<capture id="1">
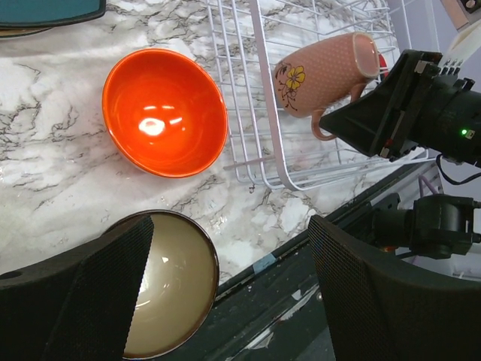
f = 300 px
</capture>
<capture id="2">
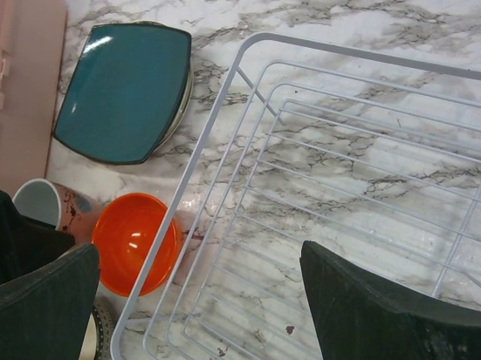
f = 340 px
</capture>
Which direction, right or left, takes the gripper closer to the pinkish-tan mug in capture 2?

Left.

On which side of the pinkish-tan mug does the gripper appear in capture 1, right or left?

Left.

